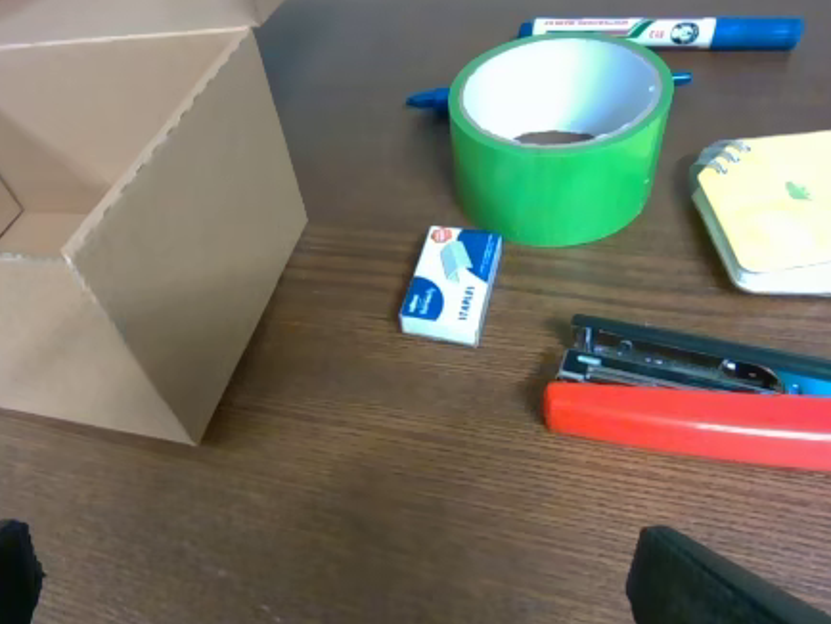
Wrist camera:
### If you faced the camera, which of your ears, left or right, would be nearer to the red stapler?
left

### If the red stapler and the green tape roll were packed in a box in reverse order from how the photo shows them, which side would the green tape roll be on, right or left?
right

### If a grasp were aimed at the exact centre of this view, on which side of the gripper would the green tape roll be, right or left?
right

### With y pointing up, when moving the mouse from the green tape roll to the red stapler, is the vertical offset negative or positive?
negative

